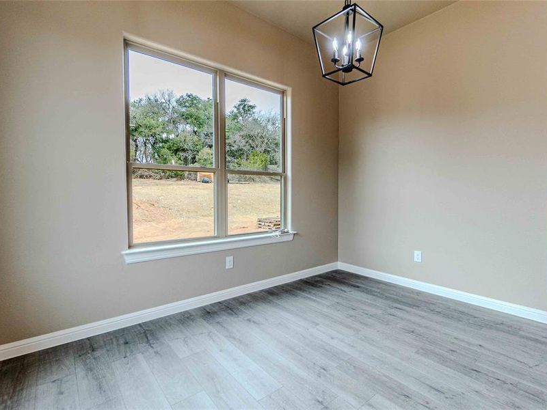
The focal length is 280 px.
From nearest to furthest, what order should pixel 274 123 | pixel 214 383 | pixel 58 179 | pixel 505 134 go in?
pixel 214 383
pixel 58 179
pixel 505 134
pixel 274 123

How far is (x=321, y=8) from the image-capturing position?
3.05m

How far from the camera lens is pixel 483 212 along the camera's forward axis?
9.11 ft

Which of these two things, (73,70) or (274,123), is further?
(274,123)

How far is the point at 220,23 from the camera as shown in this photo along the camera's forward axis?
2.96 metres

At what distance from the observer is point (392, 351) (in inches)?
80.2

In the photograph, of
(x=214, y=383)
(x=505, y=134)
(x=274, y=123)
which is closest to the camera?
(x=214, y=383)

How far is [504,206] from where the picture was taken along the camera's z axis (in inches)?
104

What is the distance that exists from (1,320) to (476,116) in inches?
171

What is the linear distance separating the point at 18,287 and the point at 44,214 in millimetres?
529

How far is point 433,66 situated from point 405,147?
91 centimetres

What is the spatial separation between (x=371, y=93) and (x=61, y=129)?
3379 mm

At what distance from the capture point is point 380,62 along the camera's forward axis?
3612 millimetres

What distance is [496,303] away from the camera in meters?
2.70

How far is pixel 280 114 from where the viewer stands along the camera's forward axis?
3.61m

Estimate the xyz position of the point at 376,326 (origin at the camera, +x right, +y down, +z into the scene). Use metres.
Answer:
(0.89, 1.05, 2.42)

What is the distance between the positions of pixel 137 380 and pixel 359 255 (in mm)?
3014

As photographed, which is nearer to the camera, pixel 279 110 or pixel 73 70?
pixel 73 70

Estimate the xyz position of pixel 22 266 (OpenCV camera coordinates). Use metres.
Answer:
(-1.77, 0.43, 2.08)

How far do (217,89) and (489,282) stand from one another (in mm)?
3409

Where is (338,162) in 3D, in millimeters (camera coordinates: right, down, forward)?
(972, -622, 4174)

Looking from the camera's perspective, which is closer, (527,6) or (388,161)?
(527,6)

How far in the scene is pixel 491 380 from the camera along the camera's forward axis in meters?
1.70
